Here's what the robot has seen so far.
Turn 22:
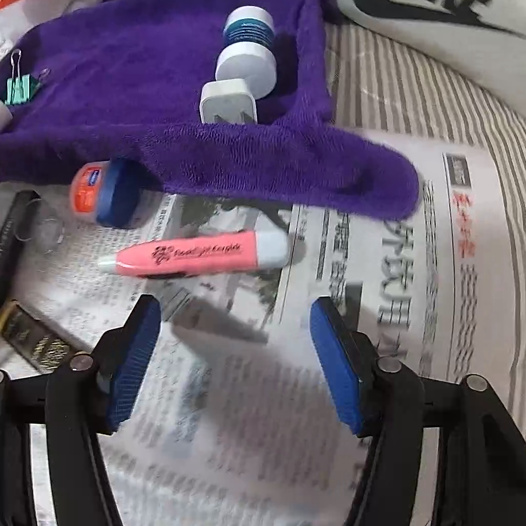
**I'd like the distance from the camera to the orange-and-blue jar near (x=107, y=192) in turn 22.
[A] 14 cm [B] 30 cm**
[A] 14 cm

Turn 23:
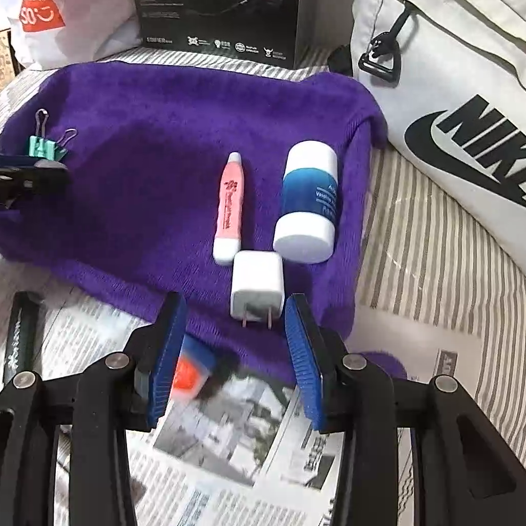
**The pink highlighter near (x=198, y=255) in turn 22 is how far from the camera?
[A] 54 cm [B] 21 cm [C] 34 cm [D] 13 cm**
[D] 13 cm

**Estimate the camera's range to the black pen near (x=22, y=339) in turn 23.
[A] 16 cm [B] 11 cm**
[A] 16 cm

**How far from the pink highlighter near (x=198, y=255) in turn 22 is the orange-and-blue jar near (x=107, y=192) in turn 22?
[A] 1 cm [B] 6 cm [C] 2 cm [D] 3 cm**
[B] 6 cm

